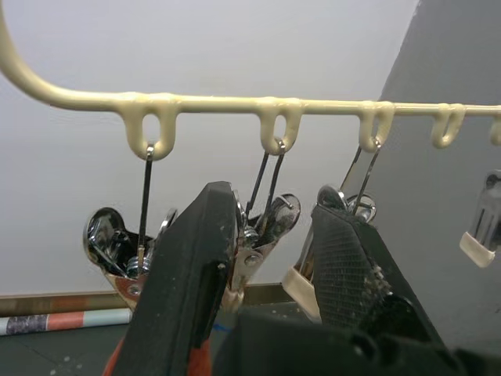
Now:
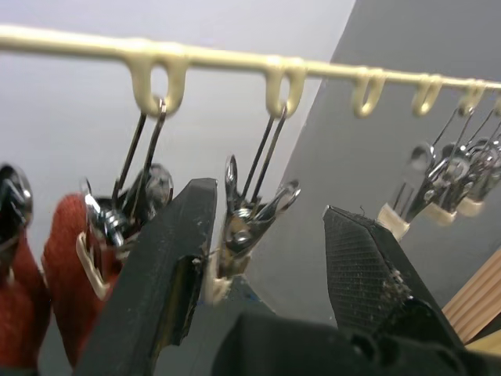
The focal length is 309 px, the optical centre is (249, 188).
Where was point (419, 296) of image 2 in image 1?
on the gripper
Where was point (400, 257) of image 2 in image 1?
on the gripper
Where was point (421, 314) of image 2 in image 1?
on the gripper
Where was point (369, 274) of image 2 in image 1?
on the gripper
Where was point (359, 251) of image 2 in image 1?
on the gripper
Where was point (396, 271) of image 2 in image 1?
on the gripper
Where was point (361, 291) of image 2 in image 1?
on the gripper
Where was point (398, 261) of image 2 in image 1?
on the gripper
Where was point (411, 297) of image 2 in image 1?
on the gripper
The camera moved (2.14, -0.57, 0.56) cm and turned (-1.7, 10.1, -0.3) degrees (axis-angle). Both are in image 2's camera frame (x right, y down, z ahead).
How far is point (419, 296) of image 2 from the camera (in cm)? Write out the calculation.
Match in image 1: it moves with the camera, so can't triangulate
Depth ≈ 6.3 cm
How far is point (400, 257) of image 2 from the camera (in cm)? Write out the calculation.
Match in image 1: it moves with the camera, so can't triangulate
Depth ≈ 7.5 cm
